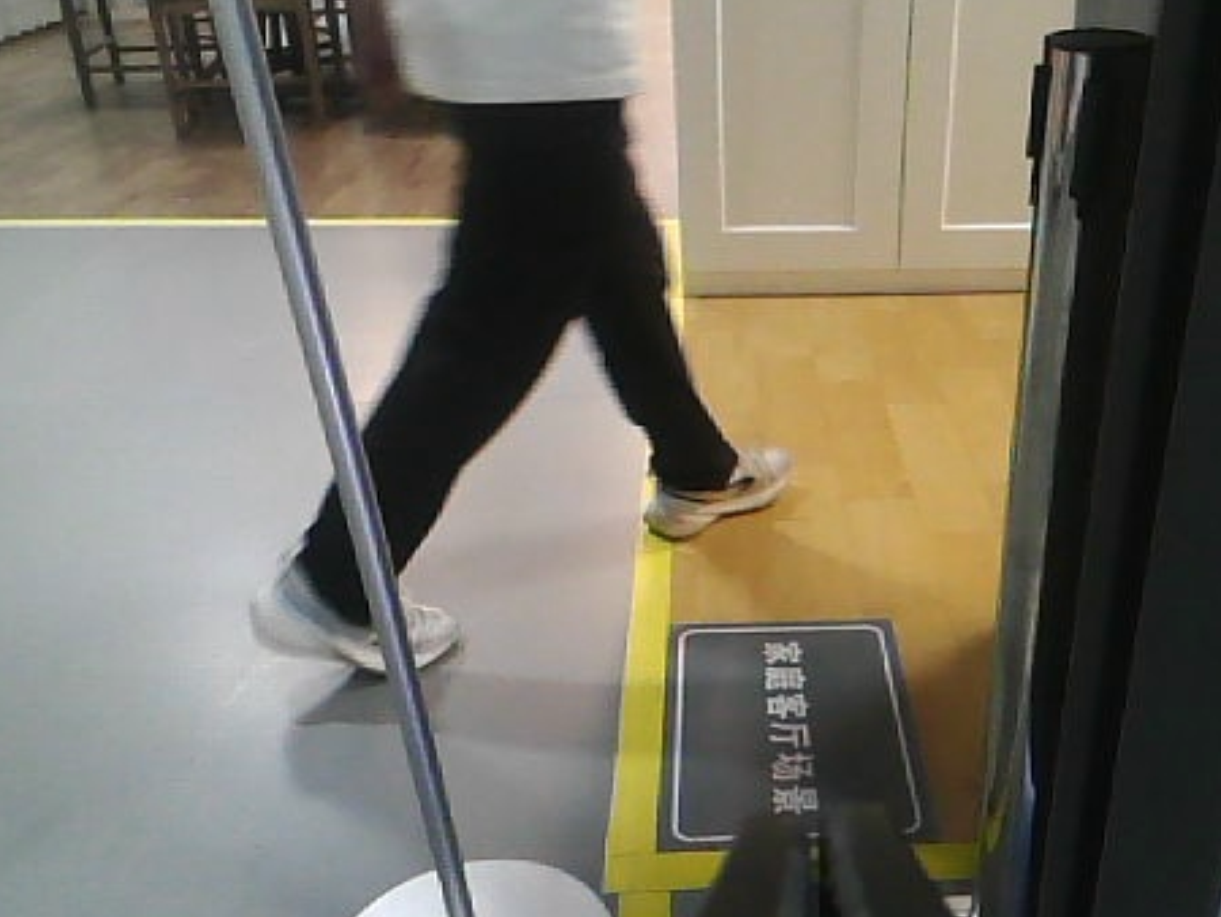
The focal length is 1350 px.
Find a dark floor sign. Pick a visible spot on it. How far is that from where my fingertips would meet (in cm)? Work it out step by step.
Where the fingertips would meet: at (816, 903), depth ≈ 12.0 cm
Dark floor sign: at (790, 723), depth ≈ 169.1 cm
Ahead = object depth - fingertip depth = 169.1 - 12.0 = 157.1 cm
Right of the fingertips ≈ -2.9 cm
Down from the fingertips ≈ 16.7 cm
Distance = sqrt(ahead^2 + right^2 + down^2) = sqrt(157.1^2 + (-2.9)^2 + 16.7^2) = 158.0 cm
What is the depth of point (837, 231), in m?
3.063
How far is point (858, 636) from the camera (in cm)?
186.7
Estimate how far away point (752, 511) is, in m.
2.189
